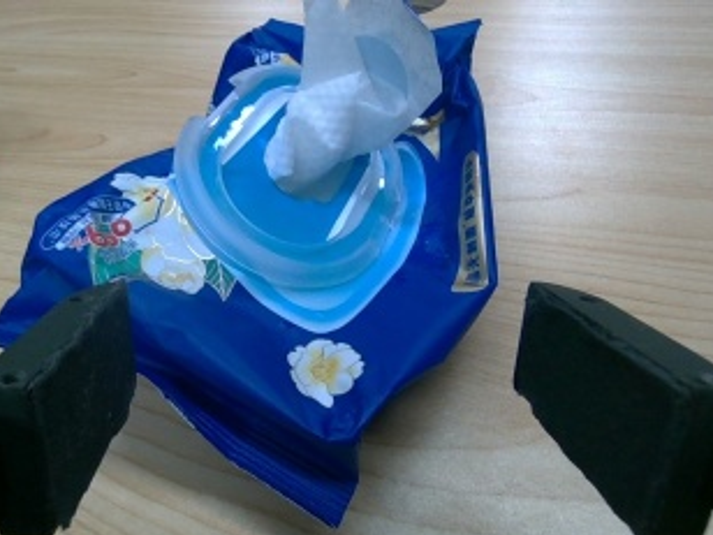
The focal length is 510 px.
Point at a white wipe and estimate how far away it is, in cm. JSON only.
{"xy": [355, 82], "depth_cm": 15.8}
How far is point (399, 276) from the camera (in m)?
0.162
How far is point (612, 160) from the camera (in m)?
0.208
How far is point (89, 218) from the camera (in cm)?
14.2
